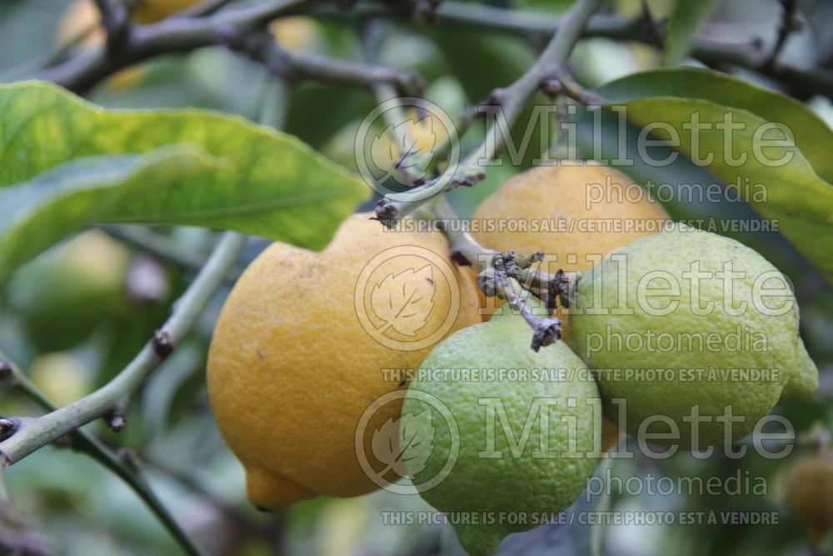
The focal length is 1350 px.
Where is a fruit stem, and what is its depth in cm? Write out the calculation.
Pixel: (502, 272)
Endpoints: (424, 204), (561, 324)
Size in the image = sqrt((561 - 424)^2 + (324 - 204)^2) = 182 px
Real size ≈ 5.0 cm
Distance = focal length * real size / size in the image = 1350 * 5.0 / 182 = 37.1 cm
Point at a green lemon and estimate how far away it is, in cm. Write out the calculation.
Pixel: (690, 338)
Endpoints: (576, 289), (815, 389)
Size in the image = sqrt((815 - 576)^2 + (389 - 289)^2) = 259 px
Real size ≈ 6.9 cm
Distance = focal length * real size / size in the image = 1350 * 6.9 / 259 = 36.0 cm
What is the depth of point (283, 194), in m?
0.325
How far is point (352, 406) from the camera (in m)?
0.376
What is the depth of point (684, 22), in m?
0.475
